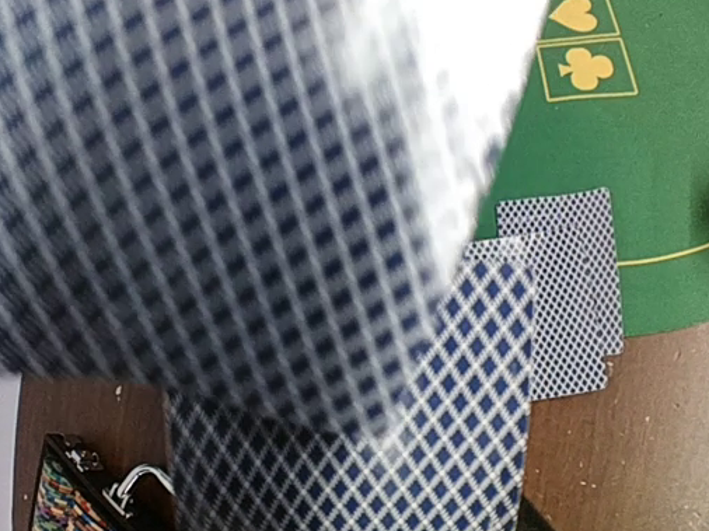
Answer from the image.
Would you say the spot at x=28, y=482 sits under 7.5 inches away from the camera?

no

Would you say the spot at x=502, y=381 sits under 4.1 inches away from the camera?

yes

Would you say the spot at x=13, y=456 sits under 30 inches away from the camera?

yes

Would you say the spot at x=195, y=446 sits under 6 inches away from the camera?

yes

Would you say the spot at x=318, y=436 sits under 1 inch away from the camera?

no

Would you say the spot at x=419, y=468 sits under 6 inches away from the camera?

yes

